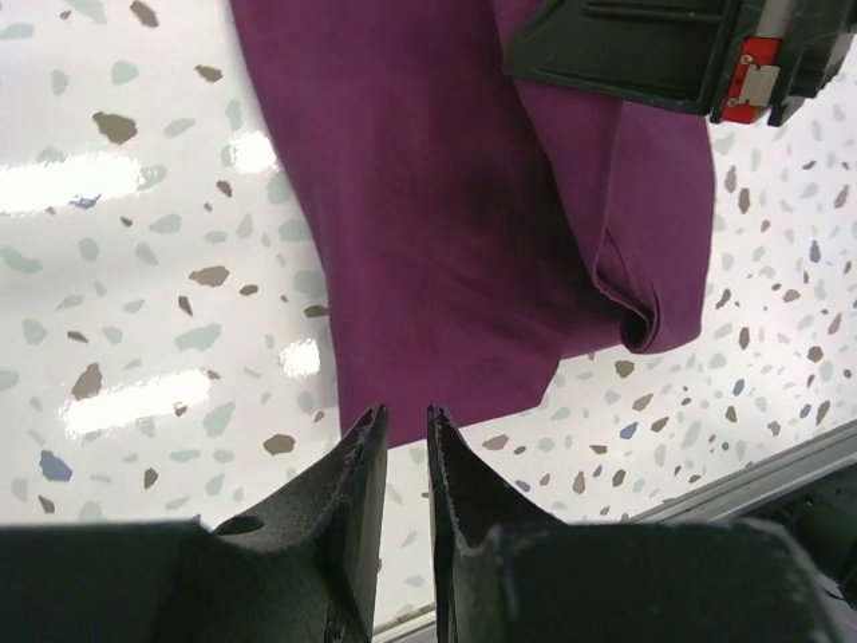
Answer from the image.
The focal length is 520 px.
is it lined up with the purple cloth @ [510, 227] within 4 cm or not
no
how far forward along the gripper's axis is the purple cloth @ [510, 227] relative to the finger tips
Approx. 0.174 m.
